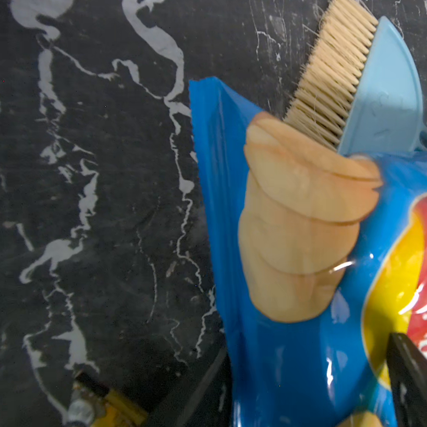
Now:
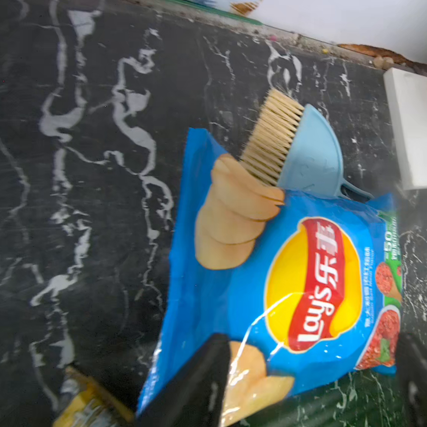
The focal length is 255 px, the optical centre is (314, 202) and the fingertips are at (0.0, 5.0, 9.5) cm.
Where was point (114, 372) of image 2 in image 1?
[144, 373]
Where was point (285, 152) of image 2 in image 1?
[356, 83]
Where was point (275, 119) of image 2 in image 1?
[344, 34]
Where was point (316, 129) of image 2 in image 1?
[392, 54]
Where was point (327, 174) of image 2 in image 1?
[404, 116]
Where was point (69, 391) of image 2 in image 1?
[79, 419]
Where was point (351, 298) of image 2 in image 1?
out of view
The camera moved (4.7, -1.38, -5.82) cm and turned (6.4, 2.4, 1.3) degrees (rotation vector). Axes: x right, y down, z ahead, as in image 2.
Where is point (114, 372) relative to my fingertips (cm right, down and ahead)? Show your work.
Match in image 1: (144, 373)
Lens distortion: small
With the camera's turn undone = (144, 373) rotated by (-6.4, -2.4, -1.3) degrees = (116, 429)
Disparity in y = 429 - 372 = 57 px
Pixels from centre = 429 - 202 = 227 px
Depth = (focal length * move down - pixels from centre * move ahead) / disparity = (255 * (-1.38) - 227 * (-5.82)) / 57 = (-351.9 - (-1321.14)) / 57 = 969.24 / 57 = 17.0 cm
Right of the camera: about -13.4 cm
Down from the camera: about 10.7 cm
Offset = (right, down, depth) - fingertips = (-13.4, 10.7, 17.0) - (0.0, 5.0, 9.5) = (-13.4, 5.7, 7.5) cm
Between the fingers? no
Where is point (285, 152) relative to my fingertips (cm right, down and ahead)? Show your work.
Match in image 1: (356, 83)
Lens distortion: small
With the camera's turn undone = (356, 83) rotated by (-6.4, -2.4, -1.3) degrees = (341, 116)
Disparity in x = 341 - 285 = 56 px
Pixels from centre = 341 - 314 = 27 px
Depth = (focal length * move right - pixels from centre * move ahead) / disparity = (255 * 4.7 - 27 * (-5.82)) / 56 = (1198.5 - (-157.14)) / 56 = 1355.64 / 56 = 24.2 cm
Right of the camera: about -2.8 cm
Down from the camera: about -4.5 cm
Offset = (right, down, depth) - fingertips = (-2.8, -4.5, 24.2) - (0.0, 5.0, 9.5) = (-2.8, -9.5, 14.7) cm
Between the fingers? no
